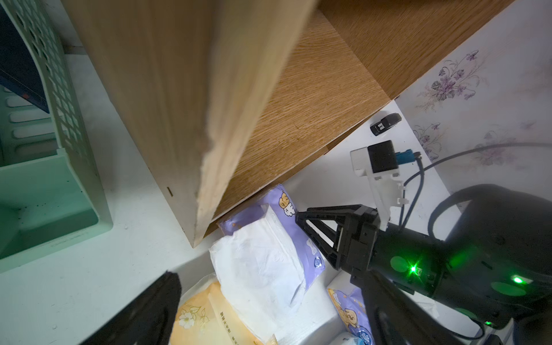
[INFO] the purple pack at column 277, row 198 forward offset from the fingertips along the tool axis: 17 cm
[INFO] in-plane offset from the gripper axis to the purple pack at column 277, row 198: 1 cm right; 7 cm down
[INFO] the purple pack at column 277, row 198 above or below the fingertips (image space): above
